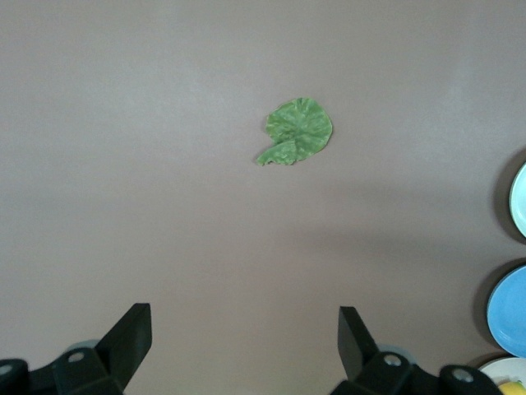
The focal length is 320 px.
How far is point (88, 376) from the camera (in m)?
0.10
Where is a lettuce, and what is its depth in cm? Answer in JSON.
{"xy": [299, 132], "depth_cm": 57.2}
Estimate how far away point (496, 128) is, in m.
0.55
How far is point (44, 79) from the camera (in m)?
0.59
